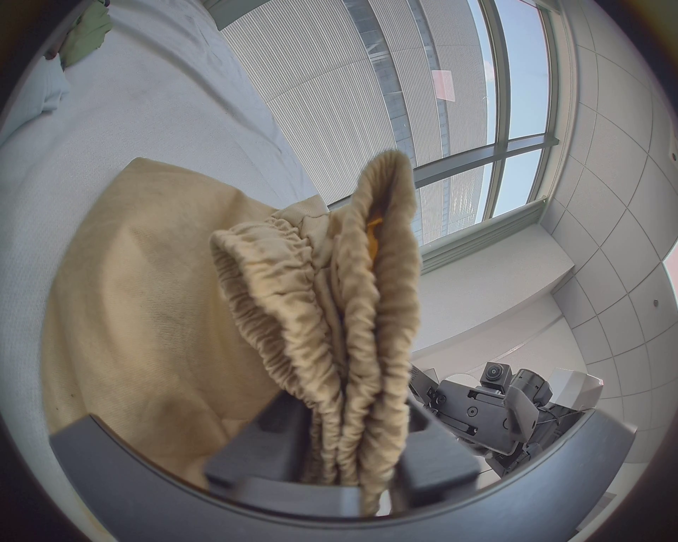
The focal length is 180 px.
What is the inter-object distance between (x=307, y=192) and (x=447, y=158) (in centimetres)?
120.8

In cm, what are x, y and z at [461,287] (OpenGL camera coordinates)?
(129.5, -16.6, -170.3)

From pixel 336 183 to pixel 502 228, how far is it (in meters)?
1.893

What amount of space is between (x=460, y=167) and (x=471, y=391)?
155.5 centimetres

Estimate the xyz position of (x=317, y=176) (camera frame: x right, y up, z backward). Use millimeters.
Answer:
(-140, 620, -1107)

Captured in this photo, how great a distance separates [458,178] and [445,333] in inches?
55.99

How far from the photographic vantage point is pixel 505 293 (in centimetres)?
150.4

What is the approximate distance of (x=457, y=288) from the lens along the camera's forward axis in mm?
1714

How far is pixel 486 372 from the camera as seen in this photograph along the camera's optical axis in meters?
0.154

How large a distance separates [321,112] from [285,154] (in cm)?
46.7

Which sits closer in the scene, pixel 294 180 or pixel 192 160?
pixel 192 160

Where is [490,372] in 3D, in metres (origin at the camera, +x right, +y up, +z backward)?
(0.169, -0.112, -0.151)

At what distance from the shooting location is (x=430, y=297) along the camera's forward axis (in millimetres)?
1778

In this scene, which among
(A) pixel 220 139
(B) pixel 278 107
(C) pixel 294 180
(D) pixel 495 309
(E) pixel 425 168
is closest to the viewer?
(A) pixel 220 139

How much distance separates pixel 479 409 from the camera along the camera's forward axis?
0.133 meters

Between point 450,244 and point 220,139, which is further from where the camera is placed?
point 450,244

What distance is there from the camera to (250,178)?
0.299 metres

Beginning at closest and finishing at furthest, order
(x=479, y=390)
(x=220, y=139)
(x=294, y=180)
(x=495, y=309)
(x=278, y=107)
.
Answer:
(x=479, y=390) → (x=220, y=139) → (x=294, y=180) → (x=278, y=107) → (x=495, y=309)

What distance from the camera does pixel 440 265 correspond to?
1828 mm

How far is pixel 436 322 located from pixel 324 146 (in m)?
1.786

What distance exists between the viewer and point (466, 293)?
166.4cm

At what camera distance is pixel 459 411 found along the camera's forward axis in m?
0.146
